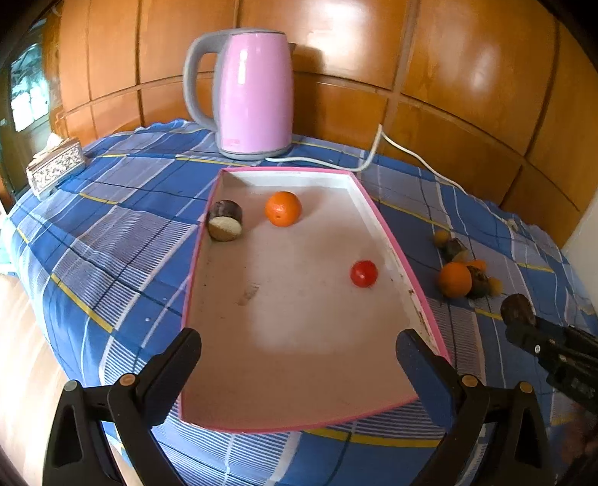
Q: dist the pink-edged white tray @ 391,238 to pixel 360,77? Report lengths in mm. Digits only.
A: 394
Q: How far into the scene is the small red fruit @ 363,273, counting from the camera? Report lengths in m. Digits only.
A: 0.197
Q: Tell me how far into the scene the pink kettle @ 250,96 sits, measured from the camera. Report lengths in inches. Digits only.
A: 12.3
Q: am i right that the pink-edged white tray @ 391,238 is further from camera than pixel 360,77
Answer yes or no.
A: no
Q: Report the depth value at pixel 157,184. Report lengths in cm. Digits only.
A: 32.0
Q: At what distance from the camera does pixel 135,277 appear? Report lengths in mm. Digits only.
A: 188
